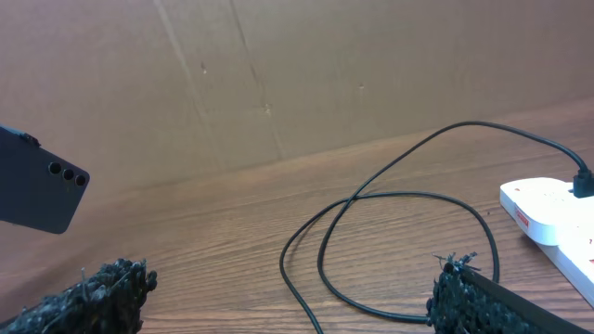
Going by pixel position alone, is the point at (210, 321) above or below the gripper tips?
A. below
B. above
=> A.
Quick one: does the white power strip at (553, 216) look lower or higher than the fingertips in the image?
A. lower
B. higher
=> B.
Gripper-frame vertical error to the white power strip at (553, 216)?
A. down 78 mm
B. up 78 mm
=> A.
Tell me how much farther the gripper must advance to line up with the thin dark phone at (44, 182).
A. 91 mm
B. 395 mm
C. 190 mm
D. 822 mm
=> C.
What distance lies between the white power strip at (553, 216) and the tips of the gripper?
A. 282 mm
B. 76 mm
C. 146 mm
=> A.
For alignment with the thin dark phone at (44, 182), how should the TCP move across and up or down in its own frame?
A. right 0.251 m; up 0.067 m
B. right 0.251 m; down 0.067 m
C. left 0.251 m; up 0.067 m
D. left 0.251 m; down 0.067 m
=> D.
